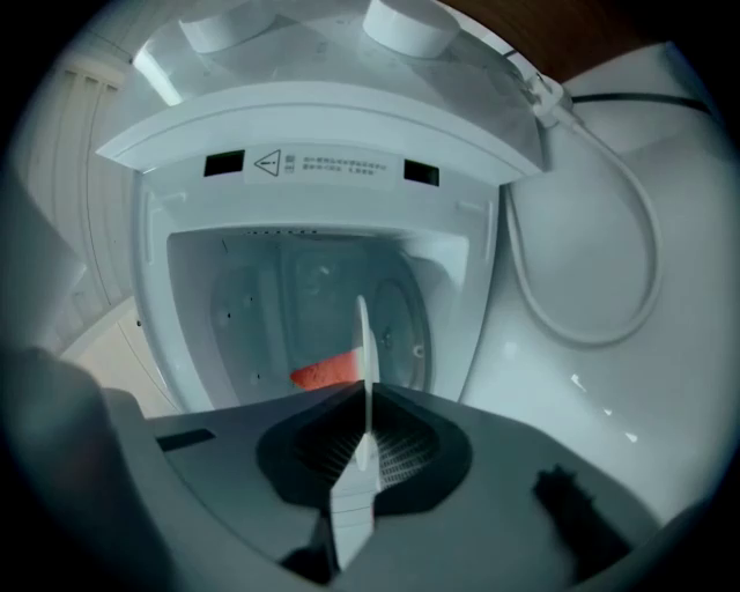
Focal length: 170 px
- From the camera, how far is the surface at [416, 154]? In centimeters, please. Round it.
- About 7 centimeters.
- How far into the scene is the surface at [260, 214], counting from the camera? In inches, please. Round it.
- About 3 inches.
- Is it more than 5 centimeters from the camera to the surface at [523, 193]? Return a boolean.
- True
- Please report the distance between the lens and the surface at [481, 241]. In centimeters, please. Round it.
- About 11 centimeters.
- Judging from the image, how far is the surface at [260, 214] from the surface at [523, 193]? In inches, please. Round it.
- About 7 inches.
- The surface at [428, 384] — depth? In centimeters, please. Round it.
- About 15 centimeters.
